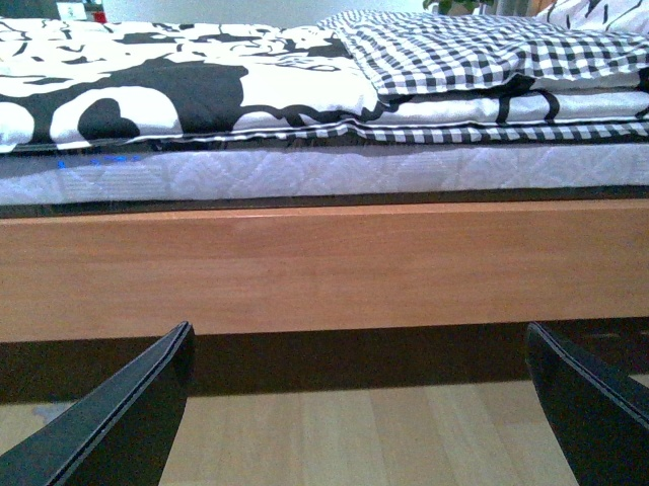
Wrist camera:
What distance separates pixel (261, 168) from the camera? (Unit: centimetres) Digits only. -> 39.5
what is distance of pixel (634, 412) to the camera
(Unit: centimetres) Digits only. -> 6.7
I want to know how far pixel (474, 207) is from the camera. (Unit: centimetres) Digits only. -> 42.1
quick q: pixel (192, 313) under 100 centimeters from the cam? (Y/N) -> Y
